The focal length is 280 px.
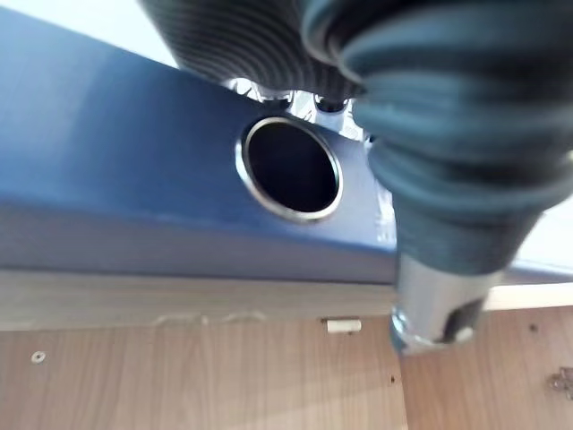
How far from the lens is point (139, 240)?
2.69 inches

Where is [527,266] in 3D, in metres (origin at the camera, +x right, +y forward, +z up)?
(0.137, 0.163, -0.021)

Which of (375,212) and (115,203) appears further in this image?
(375,212)

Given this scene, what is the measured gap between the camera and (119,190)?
62 mm

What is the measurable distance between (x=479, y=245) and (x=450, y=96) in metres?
0.034

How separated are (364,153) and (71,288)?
112mm

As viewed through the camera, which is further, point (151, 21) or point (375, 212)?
point (375, 212)

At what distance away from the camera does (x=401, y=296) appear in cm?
9.1

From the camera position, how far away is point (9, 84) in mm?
58

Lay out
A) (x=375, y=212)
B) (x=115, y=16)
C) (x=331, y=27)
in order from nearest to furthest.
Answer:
(x=331, y=27) → (x=375, y=212) → (x=115, y=16)

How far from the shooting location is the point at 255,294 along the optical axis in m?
0.103

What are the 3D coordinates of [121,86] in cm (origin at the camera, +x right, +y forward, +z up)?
(-4.4, 7.1, 3.7)

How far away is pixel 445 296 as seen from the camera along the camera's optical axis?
0.078 m

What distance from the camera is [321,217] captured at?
0.090 metres

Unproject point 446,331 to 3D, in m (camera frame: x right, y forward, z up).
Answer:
(0.047, 0.087, -0.031)

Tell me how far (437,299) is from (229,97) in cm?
8.9

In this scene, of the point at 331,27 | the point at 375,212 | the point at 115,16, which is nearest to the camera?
the point at 331,27

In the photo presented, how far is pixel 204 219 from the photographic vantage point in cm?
6.9

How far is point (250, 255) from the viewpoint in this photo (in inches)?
3.32

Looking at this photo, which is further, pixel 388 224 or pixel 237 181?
pixel 388 224

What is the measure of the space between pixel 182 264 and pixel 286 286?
0.132ft

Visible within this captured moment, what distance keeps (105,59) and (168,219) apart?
4.6 cm
